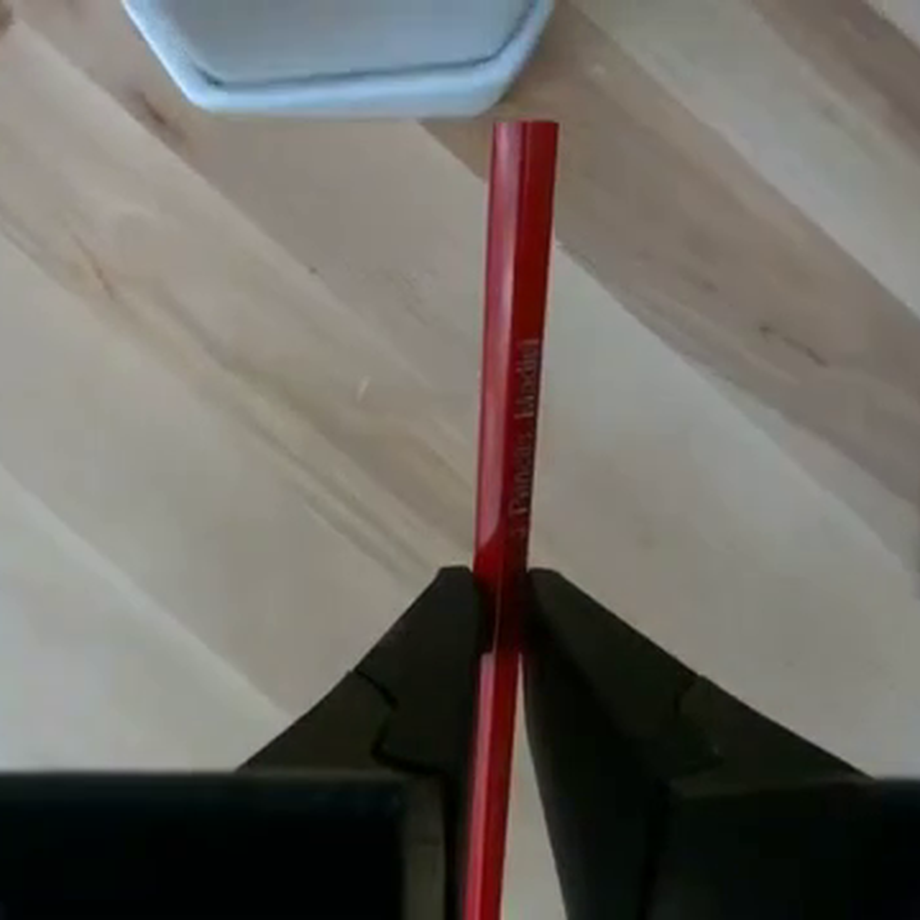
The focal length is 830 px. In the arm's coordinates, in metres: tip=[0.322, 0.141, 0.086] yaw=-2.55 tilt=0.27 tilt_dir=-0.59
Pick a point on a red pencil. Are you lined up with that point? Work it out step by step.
Red pencil: at (507, 435)
Going straight down, the gripper lands at: (521, 504)
Gap right in the image ≈ -0.001 m
Gap up in the image ≈ 0.024 m
Image right, in the arm's axes = (cos(yaw), sin(yaw)) = (cos(-2.55), sin(-2.55)) = (-0.830, -0.558)
Image up, in the arm's axes = (-sin(yaw), cos(yaw)) = (0.558, -0.830)
Move = gap right × image right + gap up × image up = -0.001 × (-0.830, -0.558) + 0.024 × (0.558, -0.830) = (0.014, -0.019) m
New position = tip + move = (0.322, 0.141) + (0.014, -0.019) = (0.336, 0.122) m
Distance to move = √(0.014² + (-0.019)²) = 0.024 m
Lined up (within 0.02 m)? 0.024 ≥ 0.02, so no
